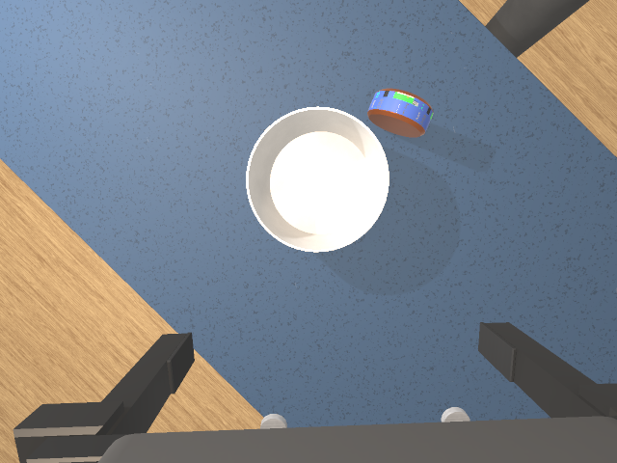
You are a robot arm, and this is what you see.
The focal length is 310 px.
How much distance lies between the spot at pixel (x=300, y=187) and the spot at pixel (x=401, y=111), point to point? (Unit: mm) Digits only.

186

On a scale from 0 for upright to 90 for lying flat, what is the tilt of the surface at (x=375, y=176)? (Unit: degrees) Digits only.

14

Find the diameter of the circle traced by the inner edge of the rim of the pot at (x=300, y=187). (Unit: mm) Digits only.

187

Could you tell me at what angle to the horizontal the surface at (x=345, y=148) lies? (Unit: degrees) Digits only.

0

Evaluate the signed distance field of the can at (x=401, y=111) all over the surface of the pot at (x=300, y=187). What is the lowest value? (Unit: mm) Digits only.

22

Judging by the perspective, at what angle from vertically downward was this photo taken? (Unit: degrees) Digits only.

9

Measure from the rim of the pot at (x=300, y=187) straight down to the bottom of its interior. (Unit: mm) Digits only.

77

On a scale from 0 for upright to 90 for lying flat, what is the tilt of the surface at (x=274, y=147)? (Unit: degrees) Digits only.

13

